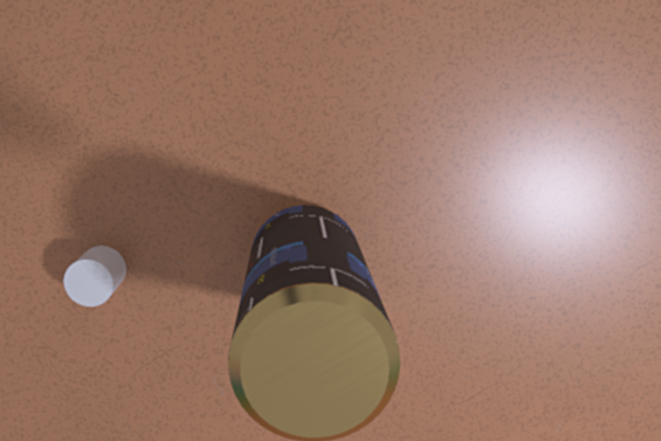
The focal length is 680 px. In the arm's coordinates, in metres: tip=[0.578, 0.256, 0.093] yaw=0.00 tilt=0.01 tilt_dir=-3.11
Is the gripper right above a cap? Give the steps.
Cap: at (95, 276)
Going straight down, the gripper lands at: (351, 348)
Offset right in the picture ≈ -0.108 m
Offset up in the picture ≈ -0.010 m (as if seen from straight overhead; perspective puts the point's pixel above the landing spot)
Picture right, in the arm's axes = (cos(yaw), sin(yaw)) = (cos(0.00), sin(0.00)) = (1.000, 0.000)
Picture up, in the arm's axes = (-sin(yaw), cos(yaw)) = (0.000, 1.000)
Move = offset right × picture right + offset up × picture up = -0.108 × (1.000, 0.000) + (-0.010) × (0.000, 1.000) = (-0.108, -0.010) m
Target = tip + move = (0.578, 0.256) + (-0.108, -0.010) = (0.470, 0.246) m
Distance to move = √((-0.108)² + (-0.010)²) = 0.108 m
Lined up (within 0.02 m)? 0.108 ≥ 0.02, so no
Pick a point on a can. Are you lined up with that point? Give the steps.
Can: at (311, 331)
Going straight down, the gripper lands at: (351, 348)
Offset right in the picture ≈ -0.012 m
Offset up in the picture ≈ 0.005 m
Picture right, in the arm's axes = (cos(yaw), sin(yaw)) = (cos(0.00), sin(0.00)) = (1.000, 0.000)
Picture up, in the arm's axes = (-sin(yaw), cos(yaw)) = (0.000, 1.000)
Move = offset right × picture right + offset up × picture up = -0.012 × (1.000, 0.000) + 0.005 × (0.000, 1.000) = (-0.012, 0.005) m
Target = tip + move = (0.578, 0.256) + (-0.012, 0.005) = (0.566, 0.261) m
Distance to move = √((-0.012)² + 0.005²) = 0.013 m
Lined up (within 0.02 m)? 0.013 < 0.02, so yes
